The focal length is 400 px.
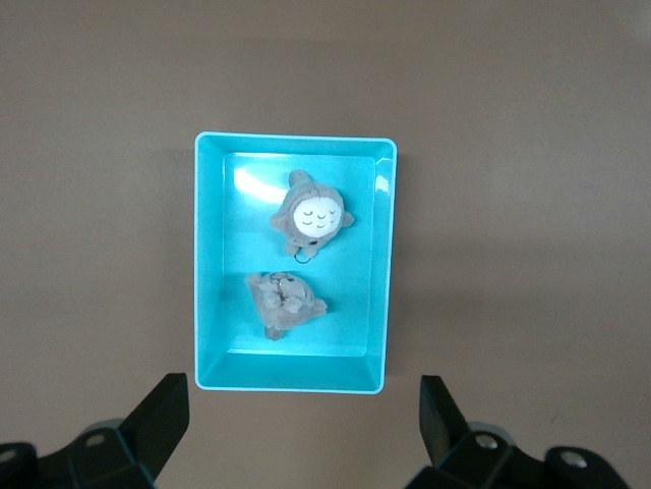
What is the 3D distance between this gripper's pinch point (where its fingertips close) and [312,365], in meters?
0.42

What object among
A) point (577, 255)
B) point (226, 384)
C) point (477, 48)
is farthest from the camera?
point (577, 255)

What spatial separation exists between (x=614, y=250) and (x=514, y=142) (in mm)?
228

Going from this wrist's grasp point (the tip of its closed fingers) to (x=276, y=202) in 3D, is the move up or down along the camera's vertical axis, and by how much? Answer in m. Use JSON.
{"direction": "up", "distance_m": 0.130}

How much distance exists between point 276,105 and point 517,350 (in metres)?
0.52

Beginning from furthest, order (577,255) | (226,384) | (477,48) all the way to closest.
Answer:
(577,255) > (477,48) > (226,384)

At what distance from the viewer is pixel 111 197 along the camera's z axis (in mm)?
568

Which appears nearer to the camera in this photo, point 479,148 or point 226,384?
point 226,384

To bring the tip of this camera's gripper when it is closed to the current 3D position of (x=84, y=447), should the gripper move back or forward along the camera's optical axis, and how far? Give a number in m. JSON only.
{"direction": "back", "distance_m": 0.061}

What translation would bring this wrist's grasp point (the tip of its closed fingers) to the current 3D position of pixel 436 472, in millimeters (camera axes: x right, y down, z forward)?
(35, -12, -76)

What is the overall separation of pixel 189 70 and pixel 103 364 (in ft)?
1.49

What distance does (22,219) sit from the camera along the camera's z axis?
56.9cm

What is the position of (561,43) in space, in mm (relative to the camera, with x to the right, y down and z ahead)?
(333, -293, 558)

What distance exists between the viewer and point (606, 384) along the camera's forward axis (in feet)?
2.03

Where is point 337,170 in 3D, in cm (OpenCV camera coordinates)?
(1.2, -11.3, 57.3)

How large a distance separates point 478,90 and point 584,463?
0.57 m

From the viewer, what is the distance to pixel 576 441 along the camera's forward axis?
0.63 m

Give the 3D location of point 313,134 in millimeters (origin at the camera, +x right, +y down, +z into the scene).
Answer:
(-21, -163, 566)

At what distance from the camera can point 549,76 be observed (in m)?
0.56

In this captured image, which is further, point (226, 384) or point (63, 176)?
point (63, 176)

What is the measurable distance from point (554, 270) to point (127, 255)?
2.102 feet

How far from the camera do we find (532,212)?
584 millimetres

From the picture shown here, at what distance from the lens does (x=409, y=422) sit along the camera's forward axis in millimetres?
618

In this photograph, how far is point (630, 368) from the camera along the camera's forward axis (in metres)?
0.61

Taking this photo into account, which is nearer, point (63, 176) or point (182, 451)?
point (63, 176)

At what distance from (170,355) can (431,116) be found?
0.53 meters

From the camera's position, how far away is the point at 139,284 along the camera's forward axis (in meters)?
0.58
